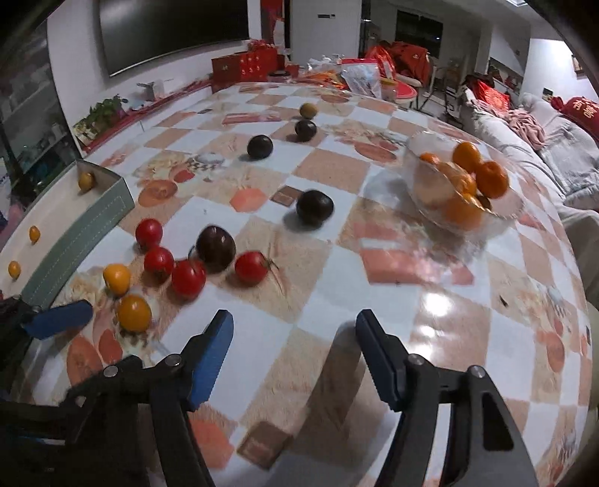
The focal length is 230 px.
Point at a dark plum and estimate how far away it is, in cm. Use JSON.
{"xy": [216, 244], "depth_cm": 13.0}
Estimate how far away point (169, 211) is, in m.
0.18
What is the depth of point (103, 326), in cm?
11.4
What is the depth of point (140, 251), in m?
0.15
